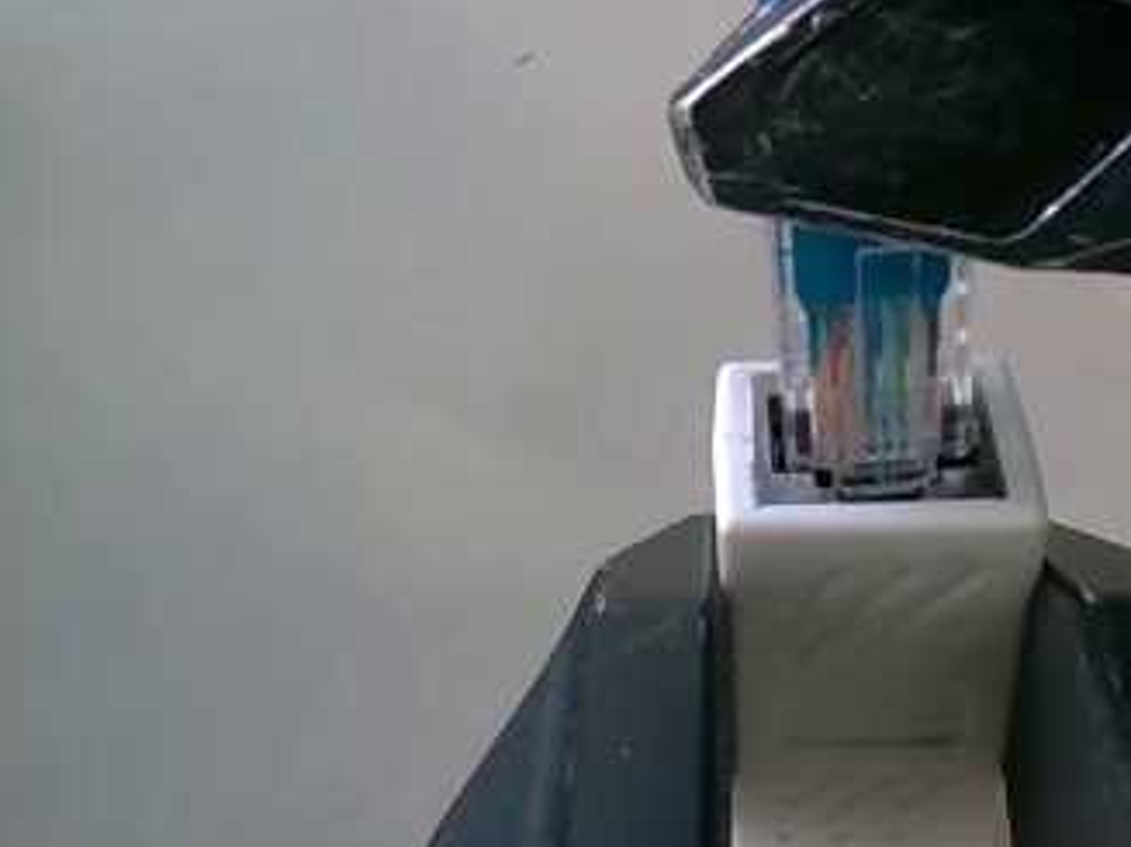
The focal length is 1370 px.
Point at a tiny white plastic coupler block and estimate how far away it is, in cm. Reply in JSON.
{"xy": [876, 617], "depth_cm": 8.6}
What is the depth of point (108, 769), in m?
0.111
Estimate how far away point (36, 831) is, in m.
0.108
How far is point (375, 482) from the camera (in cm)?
12.9
